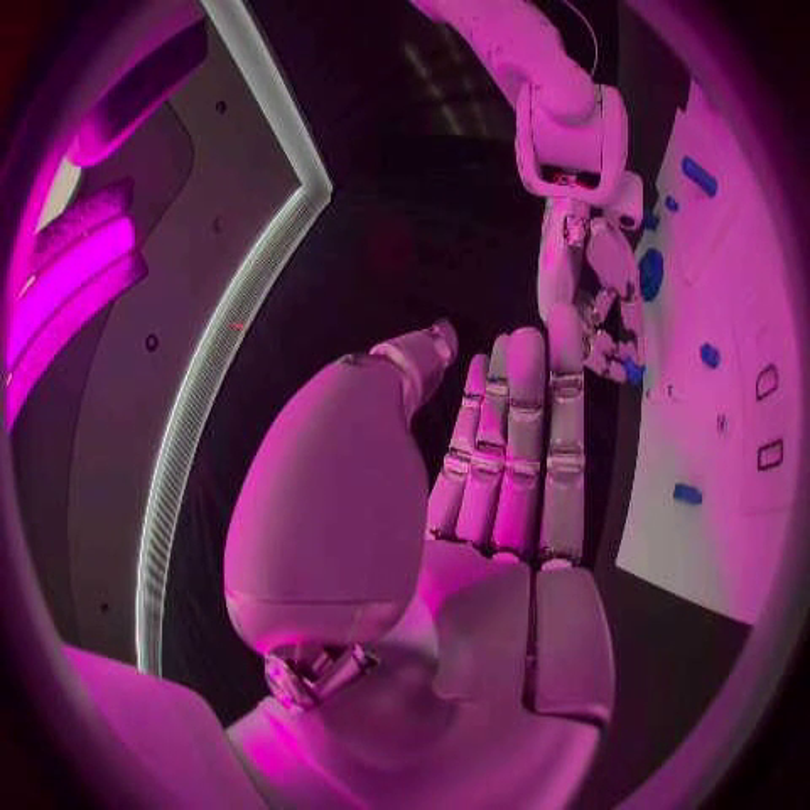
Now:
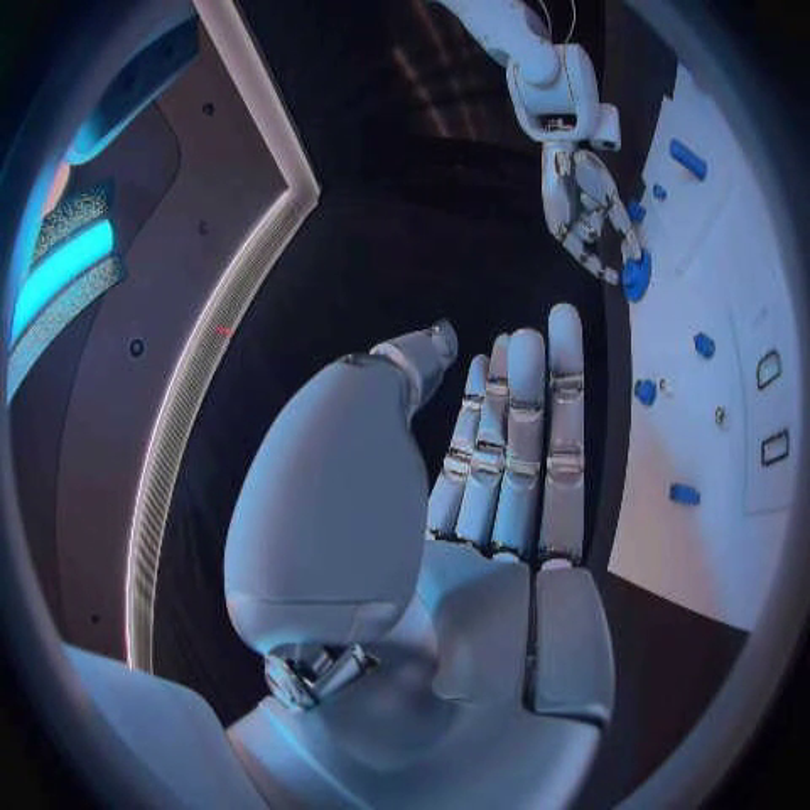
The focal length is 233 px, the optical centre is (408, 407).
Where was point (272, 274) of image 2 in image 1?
[285, 271]
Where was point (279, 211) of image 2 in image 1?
[292, 209]
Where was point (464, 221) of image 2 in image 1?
[477, 221]
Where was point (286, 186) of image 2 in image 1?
[299, 184]
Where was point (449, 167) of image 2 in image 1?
[461, 166]
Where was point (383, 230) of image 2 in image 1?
[396, 229]
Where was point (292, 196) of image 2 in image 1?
[306, 194]
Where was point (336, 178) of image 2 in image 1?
[348, 176]
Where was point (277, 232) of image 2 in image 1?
[290, 229]
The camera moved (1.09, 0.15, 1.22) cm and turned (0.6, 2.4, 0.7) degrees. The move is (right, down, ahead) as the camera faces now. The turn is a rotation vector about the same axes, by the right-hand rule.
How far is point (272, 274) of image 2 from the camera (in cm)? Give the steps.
Same point in image 1: (285, 271)
Lens distortion: too large to triangulate
Depth by eye ≈ 106.1 cm
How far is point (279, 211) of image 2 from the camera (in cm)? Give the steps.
Same point in image 1: (292, 209)
Lens distortion: too large to triangulate
Depth by eye ≈ 108.1 cm
